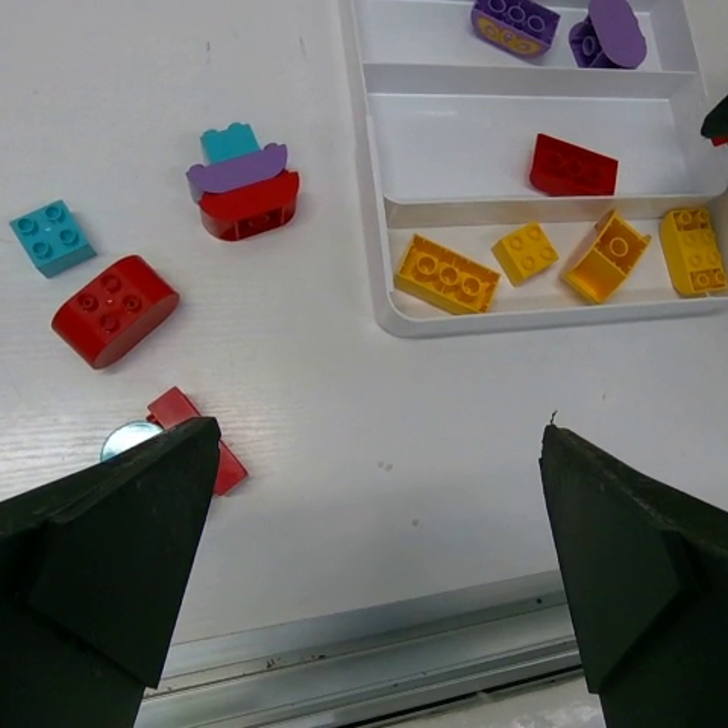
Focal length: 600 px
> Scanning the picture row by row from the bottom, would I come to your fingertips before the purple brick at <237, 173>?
yes
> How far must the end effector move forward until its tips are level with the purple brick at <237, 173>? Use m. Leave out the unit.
0.233
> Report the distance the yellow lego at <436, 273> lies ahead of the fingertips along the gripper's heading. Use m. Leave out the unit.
0.212
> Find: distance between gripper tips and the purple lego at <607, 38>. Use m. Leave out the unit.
0.415
